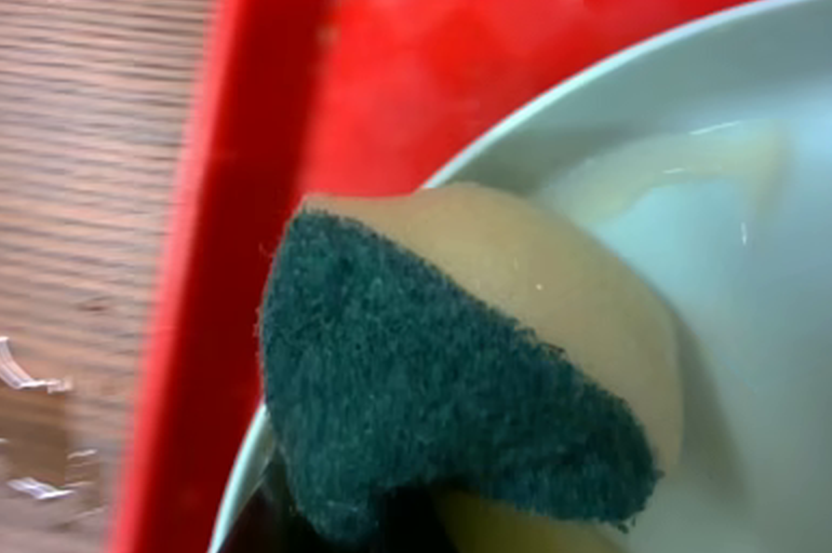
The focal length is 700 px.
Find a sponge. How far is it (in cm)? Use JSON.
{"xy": [467, 351], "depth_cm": 7.6}
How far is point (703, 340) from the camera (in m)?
0.099
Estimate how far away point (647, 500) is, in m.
0.099
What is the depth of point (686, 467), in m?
0.098
